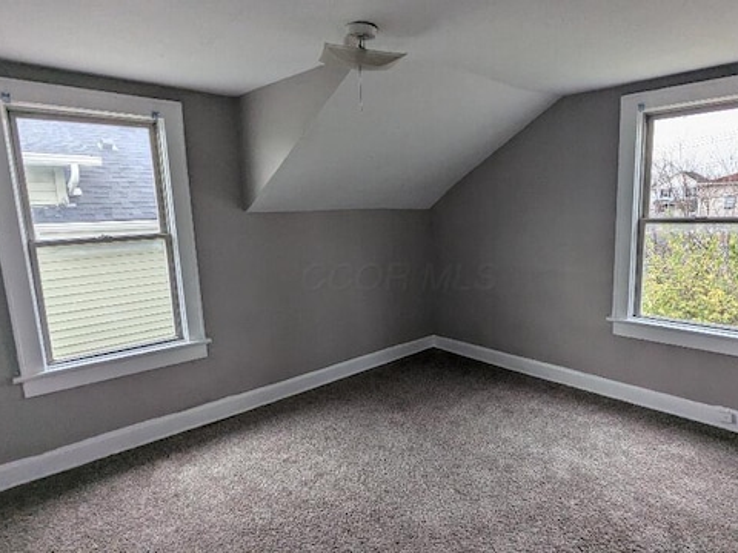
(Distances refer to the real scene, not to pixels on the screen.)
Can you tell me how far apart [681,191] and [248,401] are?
10.7 feet

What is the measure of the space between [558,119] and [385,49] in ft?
5.49

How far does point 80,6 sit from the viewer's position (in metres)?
1.71

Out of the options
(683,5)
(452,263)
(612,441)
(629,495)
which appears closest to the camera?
(683,5)

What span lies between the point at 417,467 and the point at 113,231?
2.23 metres

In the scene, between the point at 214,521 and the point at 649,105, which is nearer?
the point at 214,521

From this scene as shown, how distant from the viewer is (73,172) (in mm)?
2624

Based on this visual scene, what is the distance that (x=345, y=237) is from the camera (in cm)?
381

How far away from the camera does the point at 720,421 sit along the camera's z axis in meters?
2.65

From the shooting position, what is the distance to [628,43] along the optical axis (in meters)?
2.09

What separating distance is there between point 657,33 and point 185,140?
264 cm

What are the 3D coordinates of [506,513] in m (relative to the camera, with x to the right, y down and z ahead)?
(0.64, 1.10, 2.05)

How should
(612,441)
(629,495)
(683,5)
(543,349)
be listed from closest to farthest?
(683,5), (629,495), (612,441), (543,349)

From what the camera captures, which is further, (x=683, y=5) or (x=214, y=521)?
(x=214, y=521)

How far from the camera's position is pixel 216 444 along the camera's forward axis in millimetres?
2853

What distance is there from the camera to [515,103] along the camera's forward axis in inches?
120

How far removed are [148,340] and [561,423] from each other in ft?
8.90

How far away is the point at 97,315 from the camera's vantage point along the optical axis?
2.77m

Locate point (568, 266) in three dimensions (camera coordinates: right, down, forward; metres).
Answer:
(1.52, -0.08, 3.34)

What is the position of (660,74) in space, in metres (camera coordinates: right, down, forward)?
(1.76, -1.22, 2.61)

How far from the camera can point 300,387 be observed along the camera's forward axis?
142 inches

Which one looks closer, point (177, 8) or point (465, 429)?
point (177, 8)

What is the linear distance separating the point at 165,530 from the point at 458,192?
3.24 metres
